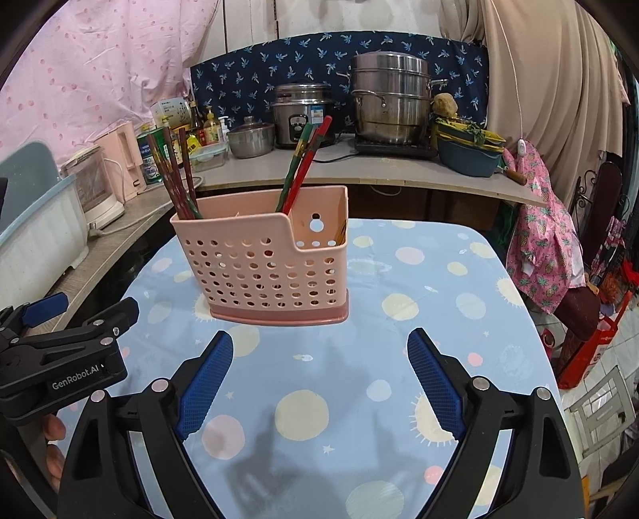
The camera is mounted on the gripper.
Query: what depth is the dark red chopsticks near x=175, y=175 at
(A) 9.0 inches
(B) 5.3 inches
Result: (A) 9.0 inches
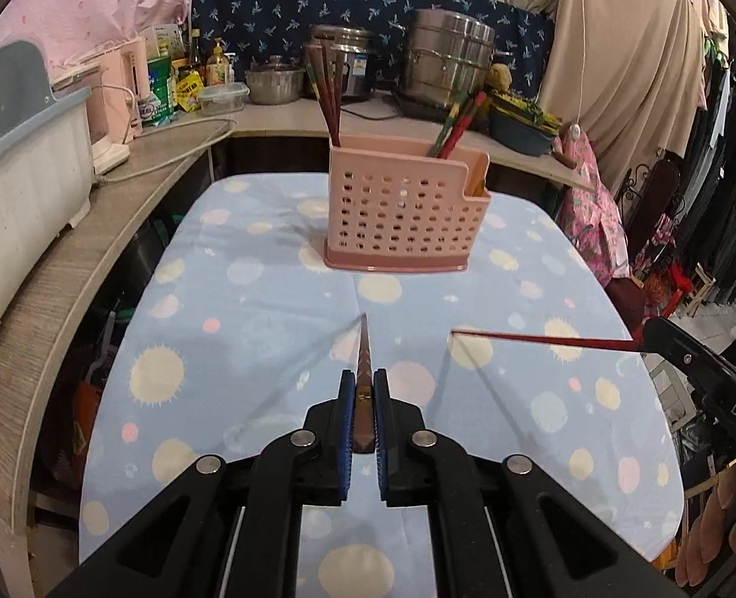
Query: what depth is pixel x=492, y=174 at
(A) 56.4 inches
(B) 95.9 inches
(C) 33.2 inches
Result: (C) 33.2 inches
